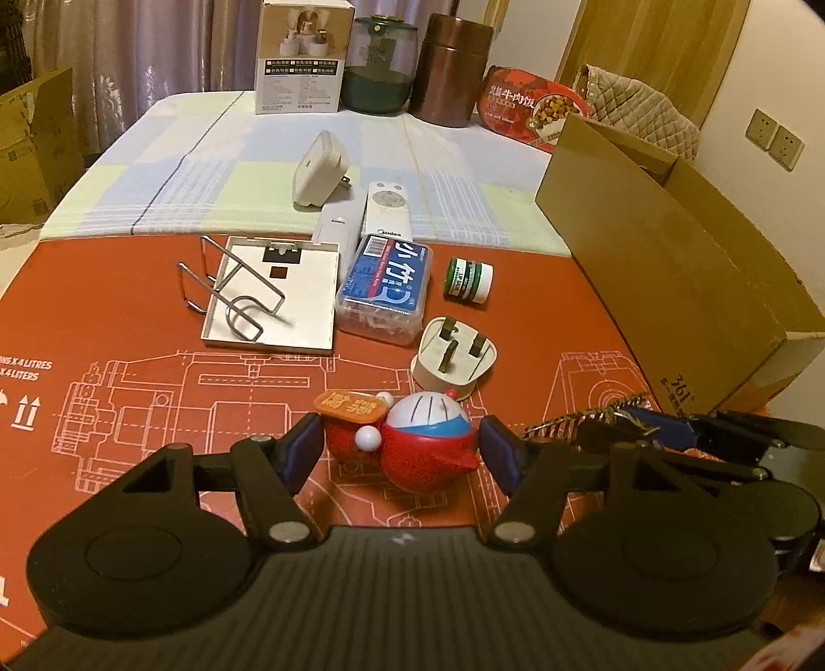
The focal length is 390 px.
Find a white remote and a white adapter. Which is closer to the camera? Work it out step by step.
White remote: at (388, 203), depth ≈ 35.3 cm
White adapter: at (325, 166), depth ≈ 31.5 cm
Depths: 31.5 < 35.3
Closer: white adapter
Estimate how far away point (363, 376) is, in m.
0.241
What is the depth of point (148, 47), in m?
0.929
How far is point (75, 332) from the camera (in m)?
0.209
